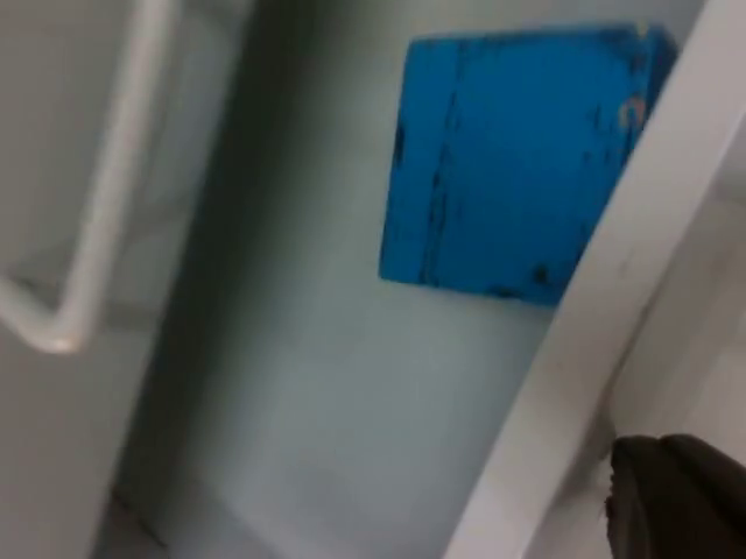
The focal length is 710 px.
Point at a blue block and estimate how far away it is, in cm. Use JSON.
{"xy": [521, 125], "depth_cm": 17.0}
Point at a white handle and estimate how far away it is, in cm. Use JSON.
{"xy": [61, 331], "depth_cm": 11.9}
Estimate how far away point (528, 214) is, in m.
0.169
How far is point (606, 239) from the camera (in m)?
0.104
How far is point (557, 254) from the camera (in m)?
0.165
